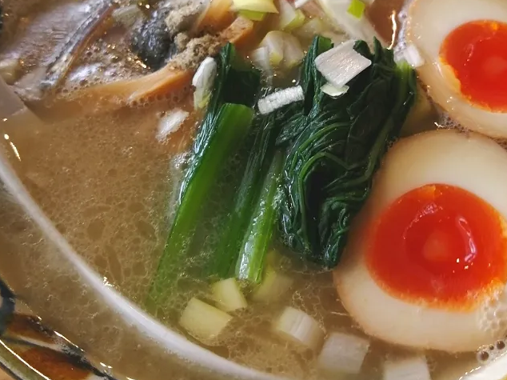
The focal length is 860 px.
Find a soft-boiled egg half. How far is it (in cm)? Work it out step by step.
Pixel: (443, 245)
Edges: (402, 345), (489, 139)
Apparent span = √((489 - 402)² + (345 - 139)²) = 224 px
Actual span ≈ 4.8 cm
Distance = focal length · actual span / apparent span = 860 · 4.8 / 224 = 18.4 cm
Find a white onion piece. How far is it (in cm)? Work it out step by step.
Pixel: (343, 354)
Edges: (317, 363), (370, 343)
Apparent span = √((370 - 317)² + (363 - 343)²) = 57 px
Actual span ≈ 1.2 cm
Distance = focal length · actual span / apparent span = 860 · 1.2 / 57 = 18.1 cm
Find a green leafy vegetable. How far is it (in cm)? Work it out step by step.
Pixel: (206, 163)
Edges: (155, 309), (243, 60)
Apparent span = √((243 - 155)² + (309 - 60)²) = 264 px
Actual span ≈ 6.2 cm
Distance = focal length · actual span / apparent span = 860 · 6.2 / 264 = 20.2 cm
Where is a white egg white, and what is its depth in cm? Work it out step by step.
Pixel: (489, 186)
Edges: (412, 346), (485, 138)
Apparent span = √((485 - 412)² + (346 - 138)²) = 220 px
Actual span ≈ 4.7 cm
Distance = focal length · actual span / apparent span = 860 · 4.7 / 220 = 18.4 cm
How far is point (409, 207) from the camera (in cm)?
18.8
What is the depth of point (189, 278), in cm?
19.0
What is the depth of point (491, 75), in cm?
21.2
